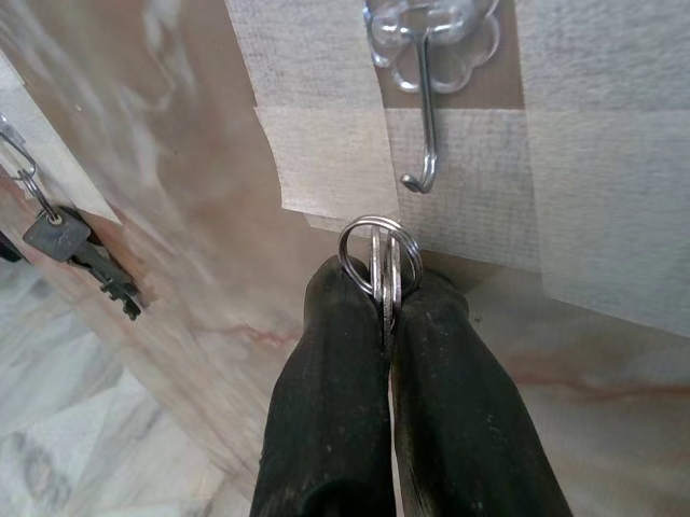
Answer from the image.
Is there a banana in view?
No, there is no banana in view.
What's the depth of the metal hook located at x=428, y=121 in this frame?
0.077 metres
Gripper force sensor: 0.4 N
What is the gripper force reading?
0.4 N
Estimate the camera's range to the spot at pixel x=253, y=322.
0.186 metres
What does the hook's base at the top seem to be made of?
It seems to be made of clear plastic.
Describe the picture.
A black gripper holds something with metal rings just below a hook on a marble-look surface with pale tape, while keys hang from another hook at the left.
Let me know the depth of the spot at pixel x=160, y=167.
0.143 metres
